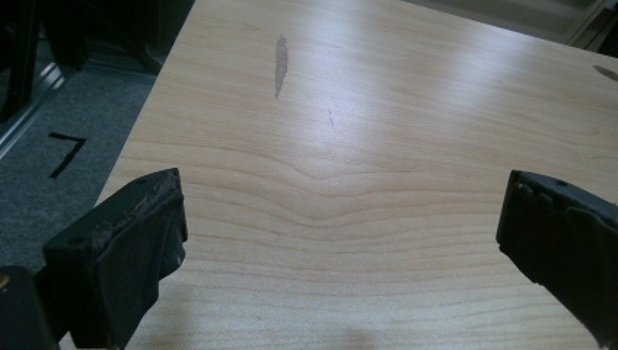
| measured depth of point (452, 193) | 18 centimetres |
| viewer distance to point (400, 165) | 19 centimetres |
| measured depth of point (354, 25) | 32 centimetres |
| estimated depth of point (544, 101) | 31 centimetres |
